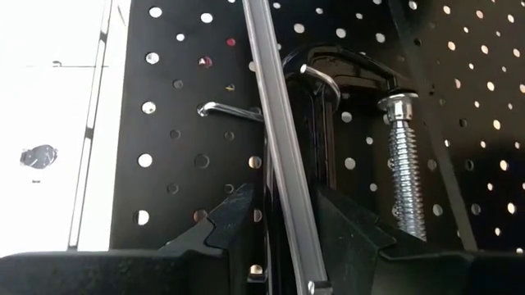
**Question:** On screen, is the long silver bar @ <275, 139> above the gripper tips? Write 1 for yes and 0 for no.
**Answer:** 1.

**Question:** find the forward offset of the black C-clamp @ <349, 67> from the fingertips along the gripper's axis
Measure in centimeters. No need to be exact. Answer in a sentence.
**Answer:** Along where the gripper points, the separation between its tips and the black C-clamp @ <349, 67> is 4 centimeters.

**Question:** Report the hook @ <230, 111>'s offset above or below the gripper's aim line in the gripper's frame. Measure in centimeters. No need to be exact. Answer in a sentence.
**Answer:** The up/down offset of the hook @ <230, 111> from the tool axis, in the gripper frame, is 3 centimeters up.

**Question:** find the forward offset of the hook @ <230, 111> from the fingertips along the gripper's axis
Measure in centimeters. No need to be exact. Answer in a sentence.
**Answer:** Moving straight along its axis, the tool tip reaches the level of the hook @ <230, 111> after 3 centimeters.

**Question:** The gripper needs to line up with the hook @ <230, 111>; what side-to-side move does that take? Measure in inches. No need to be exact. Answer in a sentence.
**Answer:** The lateral offset of the hook @ <230, 111> from the gripper fingertips is 1 inch left.

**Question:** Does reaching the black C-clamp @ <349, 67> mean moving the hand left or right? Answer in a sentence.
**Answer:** In the photo, the black C-clamp @ <349, 67> is found to the right of the gripper.

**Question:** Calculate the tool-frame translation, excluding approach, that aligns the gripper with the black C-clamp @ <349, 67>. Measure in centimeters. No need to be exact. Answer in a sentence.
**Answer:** To center the black C-clamp @ <349, 67> on the tool axis, the gripper moves 3 centimeters to the right and 5 centimeters up.

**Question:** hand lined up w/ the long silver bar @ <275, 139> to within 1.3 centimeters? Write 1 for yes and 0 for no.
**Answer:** 0

